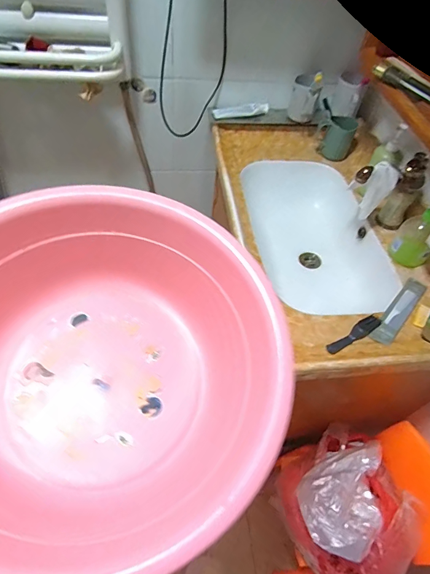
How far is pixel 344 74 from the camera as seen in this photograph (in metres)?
1.046

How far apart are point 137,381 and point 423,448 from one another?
73.8 cm

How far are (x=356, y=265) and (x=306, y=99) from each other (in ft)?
1.642

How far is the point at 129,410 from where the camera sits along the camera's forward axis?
57.3cm

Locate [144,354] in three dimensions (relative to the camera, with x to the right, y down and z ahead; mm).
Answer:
(-121, 116, 623)

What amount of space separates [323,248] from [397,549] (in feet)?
2.483

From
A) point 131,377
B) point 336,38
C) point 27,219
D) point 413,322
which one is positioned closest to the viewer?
point 27,219

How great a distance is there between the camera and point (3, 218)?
49.0 cm

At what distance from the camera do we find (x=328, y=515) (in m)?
0.771

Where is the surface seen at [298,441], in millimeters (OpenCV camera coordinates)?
(259, 481, 1140)

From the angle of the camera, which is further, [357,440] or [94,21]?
[357,440]

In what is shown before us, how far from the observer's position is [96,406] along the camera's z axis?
1.878 feet

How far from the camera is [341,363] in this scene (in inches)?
25.73

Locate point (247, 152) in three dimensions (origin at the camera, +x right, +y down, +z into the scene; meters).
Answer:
(0.100, -0.420, 1.139)

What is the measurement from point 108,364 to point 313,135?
0.962m

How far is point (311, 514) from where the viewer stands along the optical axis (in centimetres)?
78.9

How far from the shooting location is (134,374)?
1.990ft

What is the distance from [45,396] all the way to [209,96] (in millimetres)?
948

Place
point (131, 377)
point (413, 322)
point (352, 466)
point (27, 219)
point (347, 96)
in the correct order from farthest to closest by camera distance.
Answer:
point (347, 96) → point (352, 466) → point (413, 322) → point (131, 377) → point (27, 219)

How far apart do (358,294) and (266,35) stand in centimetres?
72.4

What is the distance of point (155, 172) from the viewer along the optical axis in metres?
1.315

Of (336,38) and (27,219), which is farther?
(336,38)

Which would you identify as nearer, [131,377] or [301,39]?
[131,377]
